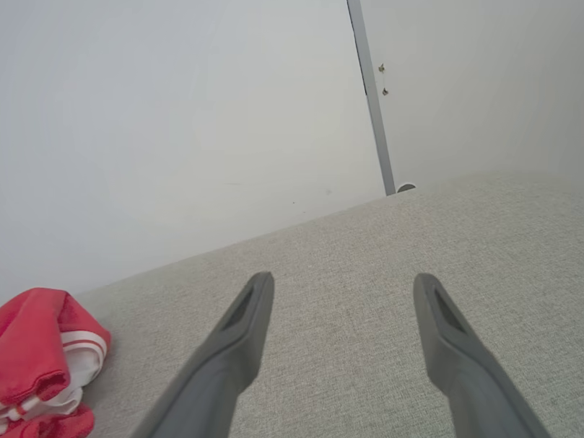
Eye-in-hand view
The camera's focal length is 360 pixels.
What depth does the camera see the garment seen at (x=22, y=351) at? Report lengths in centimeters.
approx. 23.2cm
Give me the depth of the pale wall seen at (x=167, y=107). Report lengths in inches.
approx. 21.9in
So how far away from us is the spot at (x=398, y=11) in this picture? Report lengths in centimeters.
approx. 54.7cm
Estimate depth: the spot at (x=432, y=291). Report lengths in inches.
approx. 3.6in
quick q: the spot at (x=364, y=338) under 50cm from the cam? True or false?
true
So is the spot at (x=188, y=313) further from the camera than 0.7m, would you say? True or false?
false
